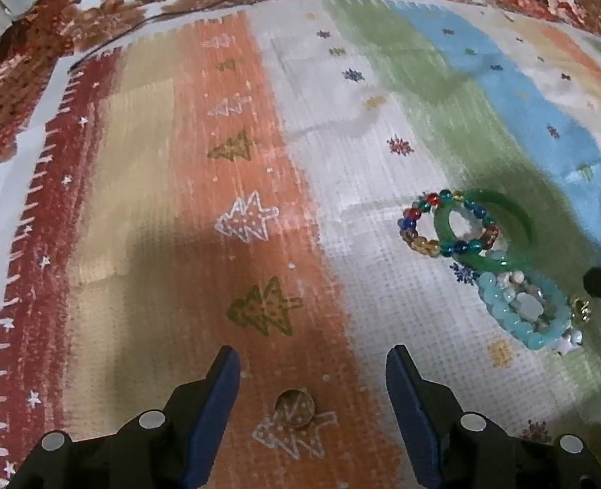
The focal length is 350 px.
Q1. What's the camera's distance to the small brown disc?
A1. It's roughly 6.7in from the lens.

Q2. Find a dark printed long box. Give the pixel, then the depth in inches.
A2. The camera can't see the dark printed long box from here.

